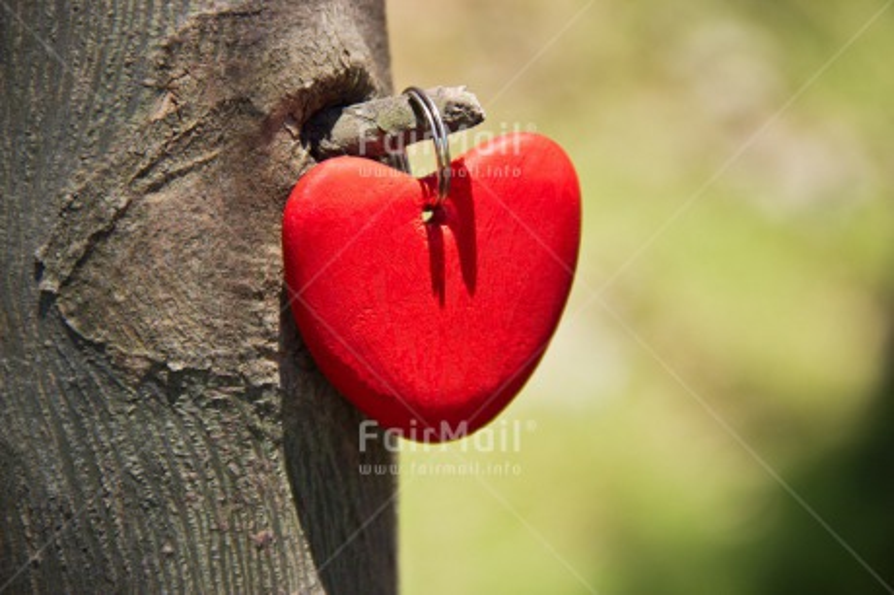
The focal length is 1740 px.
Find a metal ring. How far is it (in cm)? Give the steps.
Location: (436, 139)
Edges: (418, 88), (446, 197)
Size in the image = √((446 − 418)² + (197 − 88)²) = 113 px
True size ≈ 1.7 cm
Distance from the camera = focal length × true size ÷ size in the image = 1740 × 1.7 ÷ 113 = 26.2 cm
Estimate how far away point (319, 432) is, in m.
0.28
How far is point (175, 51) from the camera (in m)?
0.26
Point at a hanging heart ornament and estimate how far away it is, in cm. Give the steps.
Location: (434, 279)
Edges: (317, 364), (574, 174)
Size in the image = √((574 − 317)² + (364 − 174)²) = 320 px
True size ≈ 5.1 cm
Distance from the camera = focal length × true size ÷ size in the image = 1740 × 5.1 ÷ 320 = 27.7 cm
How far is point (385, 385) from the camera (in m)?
0.28
